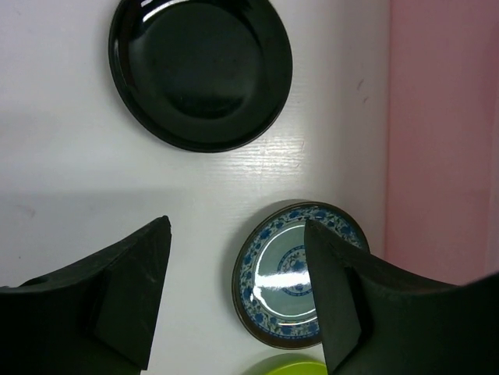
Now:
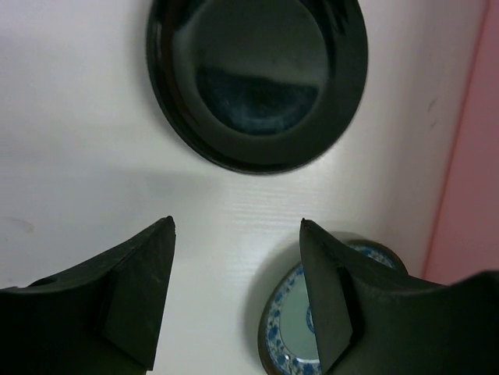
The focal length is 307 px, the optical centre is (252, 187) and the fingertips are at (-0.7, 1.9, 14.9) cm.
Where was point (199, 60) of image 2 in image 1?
[154, 67]
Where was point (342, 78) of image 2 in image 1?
[273, 68]
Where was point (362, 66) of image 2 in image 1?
[287, 57]
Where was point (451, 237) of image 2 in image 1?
[400, 201]
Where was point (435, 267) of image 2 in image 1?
[393, 233]
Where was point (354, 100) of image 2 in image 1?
[285, 84]
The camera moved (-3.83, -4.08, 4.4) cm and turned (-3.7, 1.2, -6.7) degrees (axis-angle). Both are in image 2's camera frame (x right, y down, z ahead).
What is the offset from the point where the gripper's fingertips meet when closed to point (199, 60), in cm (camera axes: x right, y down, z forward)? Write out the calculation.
In image 1: (154, 67)
Lens distortion: small
With the camera's turn undone = (154, 67) rotated by (3.7, -1.2, 6.7) degrees = (160, 31)
Parallax in x = 160 - 199 = -39 px
Pixels from centre = 160 - 252 = -92 px
Depth = (focal length * move right - pixels from centre * move ahead) / parallax = (307 * (-3.83) - (-92) * 4.4) / (-39) = (-1175.81 - (-404.8)) / (-39) = -771.01 / (-39) = 19.8 cm
Right of the camera = (x - centre x) * depth / focal length = (199 - 252) * 19.8 / 307 = -3.4 cm
Down from the camera = (y - centre y) * depth / focal length = (60 - 187) * 19.8 / 307 = -8.2 cm
Offset = (right, down, depth) - fingertips = (-3.4, -8.2, 19.8) - (-0.7, 1.9, 14.9) = (-2.7, -10.1, 4.9) cm
Between the fingers? no
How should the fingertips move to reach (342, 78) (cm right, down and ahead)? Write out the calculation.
In image 1: (273, 68)
Lens distortion: small
With the camera's turn undone = (273, 68) rotated by (3.7, -1.2, 6.7) degrees = (282, 48)
Parallax in x = 282 - 342 = -60 px
Pixels from centre = 282 - 252 = 30 px
Depth = (focal length * move right - pixels from centre * move ahead) / parallax = (307 * (-3.83) - 30 * 4.4) / (-60) = (-1175.81 - 132) / (-60) = -1307.81 / (-60) = 21.8 cm
Right of the camera = (x - centre x) * depth / focal length = (342 - 252) * 21.8 / 307 = 6.4 cm
Down from the camera = (y - centre y) * depth / focal length = (78 - 187) * 21.8 / 307 = -7.7 cm
Offset = (right, down, depth) - fingertips = (6.4, -7.7, 21.8) - (-0.7, 1.9, 14.9) = (7.1, -9.6, 6.9) cm
Between the fingers? no
